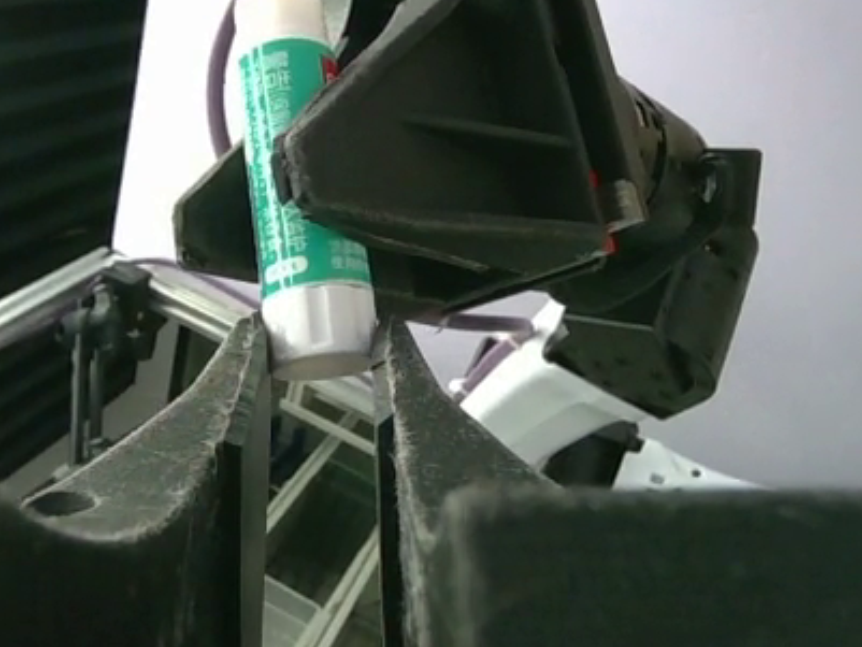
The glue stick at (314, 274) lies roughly 1.5 cm from the fingertips.
